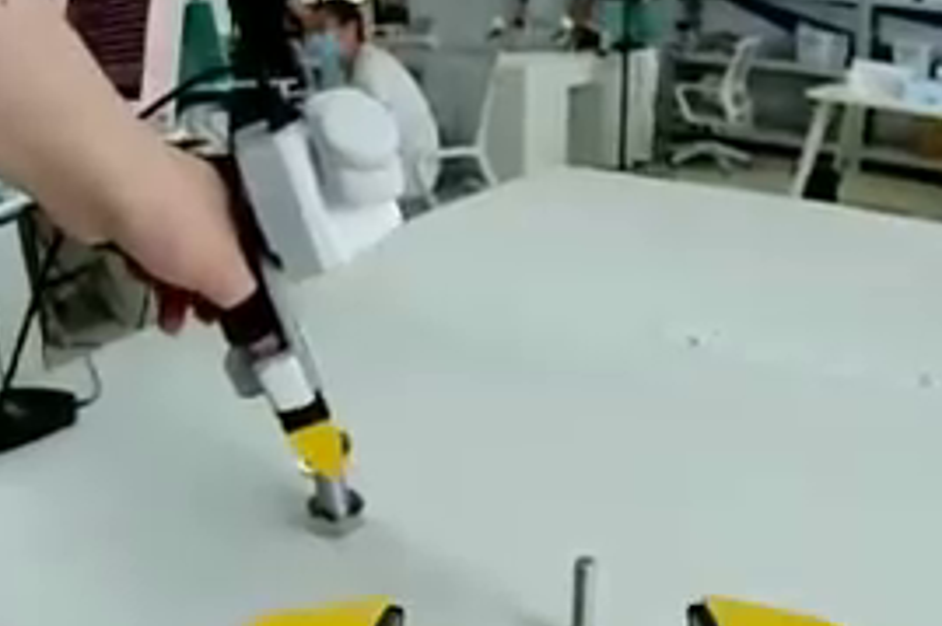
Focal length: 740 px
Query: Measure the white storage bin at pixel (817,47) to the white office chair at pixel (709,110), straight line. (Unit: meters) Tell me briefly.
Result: roughly 1.098 metres
